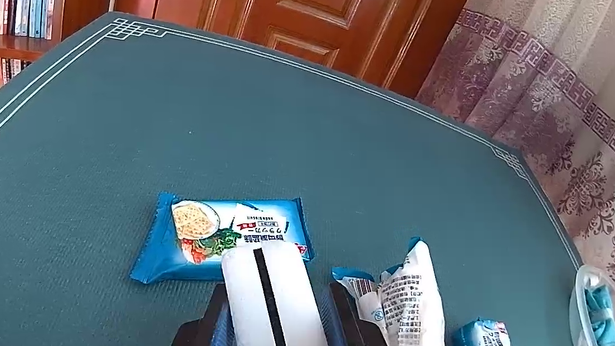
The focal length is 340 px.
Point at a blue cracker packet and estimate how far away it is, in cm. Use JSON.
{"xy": [191, 233], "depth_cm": 18.1}
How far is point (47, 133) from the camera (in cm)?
22.1
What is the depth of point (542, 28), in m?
0.389
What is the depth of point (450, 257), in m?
0.277
